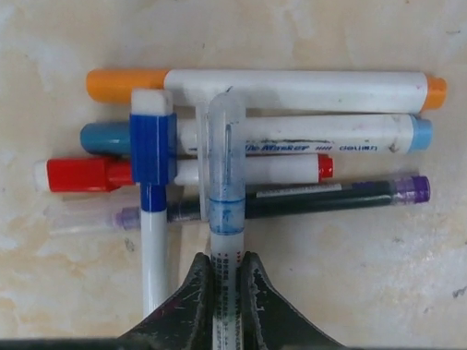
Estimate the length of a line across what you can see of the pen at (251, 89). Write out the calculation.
Real span: about 12.2 cm
Opposite edges: (86, 86), (445, 93)
Span in pixels = sqrt((445 - 86)^2 + (93 - 86)^2) = 359 px
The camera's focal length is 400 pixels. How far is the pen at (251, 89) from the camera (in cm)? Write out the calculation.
Depth = focal length * real span / span in pixels = 400 * 12.2 / 359 = 13.6 cm
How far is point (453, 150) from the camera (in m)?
0.136
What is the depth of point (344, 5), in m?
0.135
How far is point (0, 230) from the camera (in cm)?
17.0
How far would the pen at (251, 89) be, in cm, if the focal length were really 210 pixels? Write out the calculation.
Depth = focal length * real span / span in pixels = 210 * 12.2 / 359 = 7.1 cm
